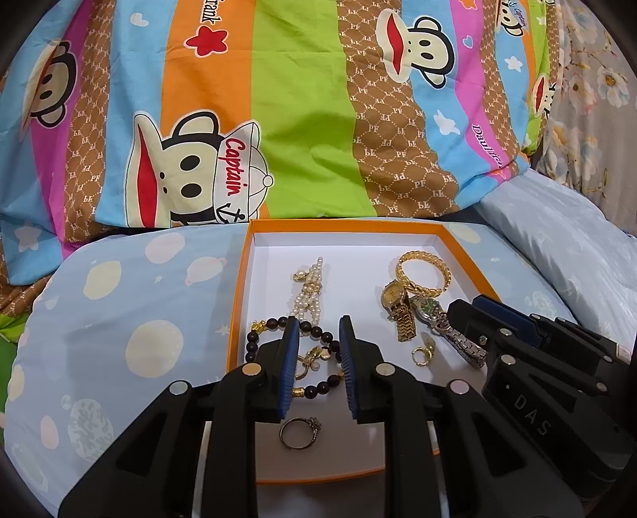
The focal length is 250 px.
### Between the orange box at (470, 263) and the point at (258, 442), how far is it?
About 231mm.

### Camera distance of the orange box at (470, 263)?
About 207mm.

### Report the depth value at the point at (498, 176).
About 377mm.

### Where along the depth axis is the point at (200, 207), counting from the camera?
About 280mm.

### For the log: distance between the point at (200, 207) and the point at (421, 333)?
About 281mm.

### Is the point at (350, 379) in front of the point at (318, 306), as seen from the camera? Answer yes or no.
Yes.

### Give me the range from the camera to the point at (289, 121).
About 300mm.

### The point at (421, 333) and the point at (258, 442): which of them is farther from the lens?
The point at (421, 333).

